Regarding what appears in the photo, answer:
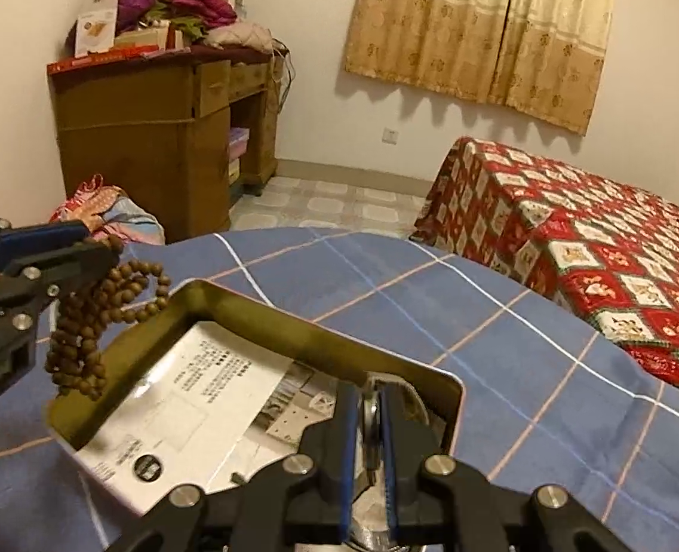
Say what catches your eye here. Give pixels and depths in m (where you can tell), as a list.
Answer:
- wooden desk [148,132]: 0.970 m
- red quilt [674,300]: 0.395 m
- metal watch [372,420]

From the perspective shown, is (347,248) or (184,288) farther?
(347,248)

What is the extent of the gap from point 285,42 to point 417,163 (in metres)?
1.102

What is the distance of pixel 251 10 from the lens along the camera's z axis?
1.680 meters

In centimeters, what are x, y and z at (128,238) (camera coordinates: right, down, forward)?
(-66.2, -12.6, 101.1)

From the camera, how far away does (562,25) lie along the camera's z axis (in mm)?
1455

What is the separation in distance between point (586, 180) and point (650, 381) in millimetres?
1100

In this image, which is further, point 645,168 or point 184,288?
point 645,168

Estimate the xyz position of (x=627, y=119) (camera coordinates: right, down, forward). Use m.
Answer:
(1.877, -1.093, 1.704)

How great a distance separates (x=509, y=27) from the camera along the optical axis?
60.90 inches

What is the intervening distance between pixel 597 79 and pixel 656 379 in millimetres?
2283

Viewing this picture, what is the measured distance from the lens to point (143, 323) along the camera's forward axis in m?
0.212

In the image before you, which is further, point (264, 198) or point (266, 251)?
point (264, 198)

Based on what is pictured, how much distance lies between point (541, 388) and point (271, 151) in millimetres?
2072

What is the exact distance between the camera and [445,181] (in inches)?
53.96

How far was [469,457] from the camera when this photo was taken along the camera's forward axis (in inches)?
8.03

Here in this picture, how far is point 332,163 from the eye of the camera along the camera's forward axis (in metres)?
2.231

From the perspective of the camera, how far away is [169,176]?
1.051 meters
